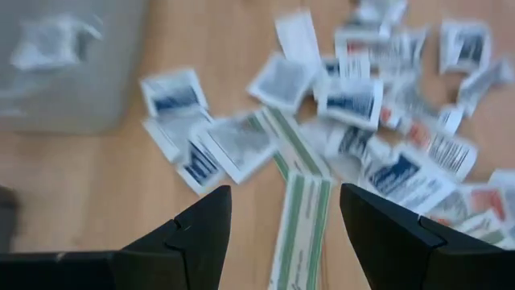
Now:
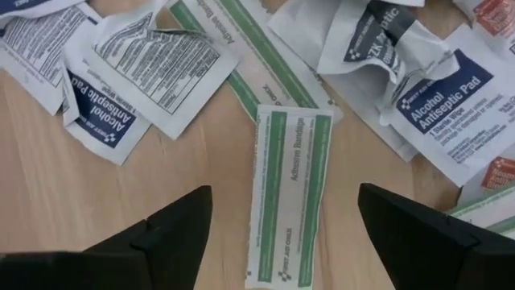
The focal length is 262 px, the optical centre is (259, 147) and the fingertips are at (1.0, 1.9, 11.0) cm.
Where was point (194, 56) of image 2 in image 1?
[257, 142]
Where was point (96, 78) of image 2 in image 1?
[203, 146]
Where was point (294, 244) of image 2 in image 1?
[304, 262]
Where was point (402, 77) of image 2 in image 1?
[368, 163]
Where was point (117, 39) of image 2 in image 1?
[220, 130]
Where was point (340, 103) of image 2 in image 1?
[336, 176]
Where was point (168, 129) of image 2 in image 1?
[236, 178]
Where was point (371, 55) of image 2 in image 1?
[351, 150]
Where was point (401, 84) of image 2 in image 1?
[368, 166]
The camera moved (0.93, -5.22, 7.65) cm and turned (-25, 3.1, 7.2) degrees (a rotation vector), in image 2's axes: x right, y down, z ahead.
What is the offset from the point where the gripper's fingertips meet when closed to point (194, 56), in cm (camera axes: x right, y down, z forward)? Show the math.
Same point in image 1: (257, 142)
Lens distortion: small
With the camera's turn undone = (257, 142) rotated by (25, -3.1, -7.2) degrees = (233, 20)
Disparity in x = 233 − 194 = 39 px
Pixels from centre = 233 − 259 = -26 px
Depth = (focal length × move right − pixels from centre × move ahead) ÷ disparity = (262 × 0.93 − (-26) × 7.65) ÷ 39 = (243.66 − (-198.9)) ÷ 39 = 442.56 ÷ 39 = 11.3 cm
Right of the camera = (x − centre x) × depth ÷ focal length = (194 − 259) × 11.3 ÷ 262 = -2.8 cm
Down from the camera = (y − centre y) × depth ÷ focal length = (56 − 147) × 11.3 ÷ 262 = -3.9 cm
Offset = (right, down, depth) − fingertips = (-2.8, -3.9, 11.3) − (1.0, 1.9, 11.0) = (-3.8, -5.8, 0.3) cm
Between the fingers? no
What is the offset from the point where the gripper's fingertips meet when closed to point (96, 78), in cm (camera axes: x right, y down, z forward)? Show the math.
Same point in image 1: (203, 146)
Lens distortion: small
With the camera's turn undone = (203, 146) rotated by (25, -3.1, -7.2) degrees = (174, 32)
Disparity in x = 174 − 96 = 78 px
Pixels from centre = 174 − 259 = -85 px
Depth = (focal length × move right − pixels from centre × move ahead) ÷ disparity = (262 × 0.93 − (-85) × 7.65) ÷ 78 = (243.66 − (-650.25)) ÷ 78 = 893.91 ÷ 78 = 11.5 cm
Right of the camera ≈ -7.3 cm
Down from the camera ≈ -3.1 cm
Offset = (right, down, depth) − fingertips = (-7.3, -3.1, 11.5) − (1.0, 1.9, 11.0) = (-8.3, -5.0, 0.5) cm
Between the fingers? no
